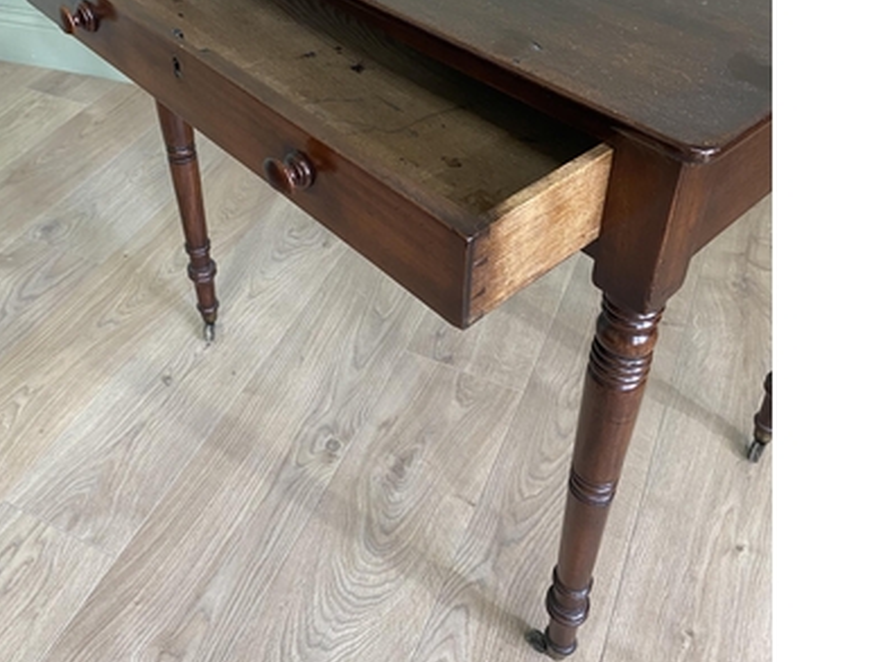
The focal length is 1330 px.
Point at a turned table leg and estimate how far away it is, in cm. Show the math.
Position in the image: (595, 464)
Endpoints: (554, 658), (631, 315)
Size in pixels = sqrt((631 - 554)^2 + (658 - 315)^2) = 352 px
Physical size: about 41.2 cm
Depth = focal length * physical size / size in pixels = 1330 * 41.2 / 352 = 155.7 cm
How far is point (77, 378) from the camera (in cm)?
232.6
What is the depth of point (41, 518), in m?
2.065
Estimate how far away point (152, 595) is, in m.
1.942
